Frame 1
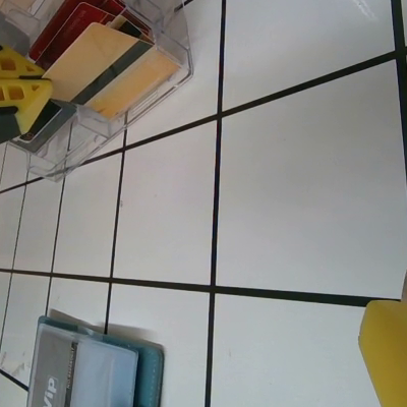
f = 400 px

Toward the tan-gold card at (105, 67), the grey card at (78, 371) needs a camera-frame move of 18 millimetres right, 209 millimetres up and 0 millimetres forward.
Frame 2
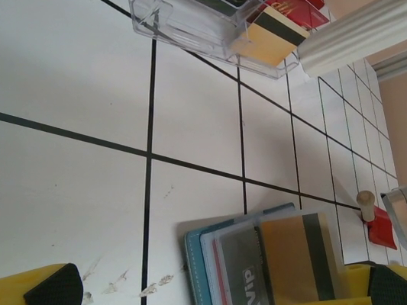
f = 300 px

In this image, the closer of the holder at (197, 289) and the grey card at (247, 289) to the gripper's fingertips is the holder.
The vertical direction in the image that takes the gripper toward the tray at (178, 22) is up.
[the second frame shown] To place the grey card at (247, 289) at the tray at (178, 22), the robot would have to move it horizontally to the left in the image.
